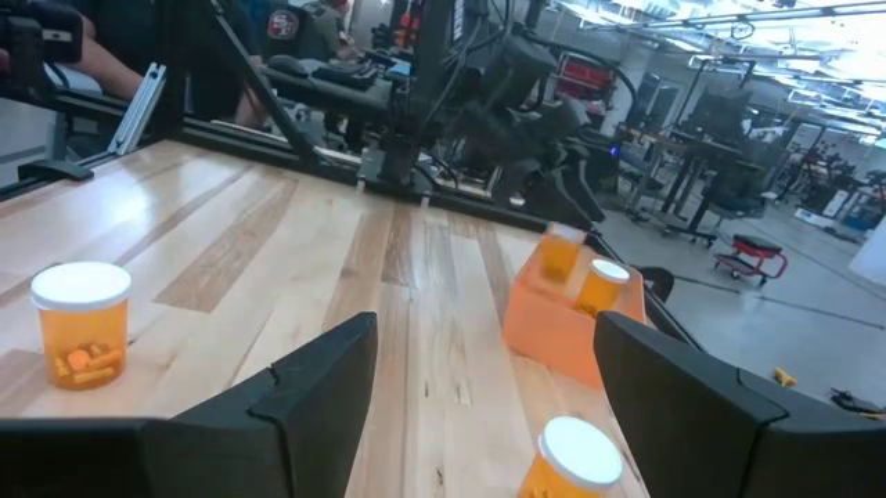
Roughly how long would you say the pill bottle near 78,289 is?
[1] 7.6 cm
[2] 3.8 cm
[3] 1.9 cm
[4] 0.9 cm
Answer: 1
How far does the pill bottle near 78,289 lie from the point of view of this shot?
[1] 25.2 cm
[2] 11.0 cm
[3] 16.6 cm
Answer: 1
How far is the cap near 611,270 from me, looking through this camera?
[1] 51.8 cm
[2] 201.8 cm
[3] 102.3 cm
[4] 398.1 cm
Answer: 1
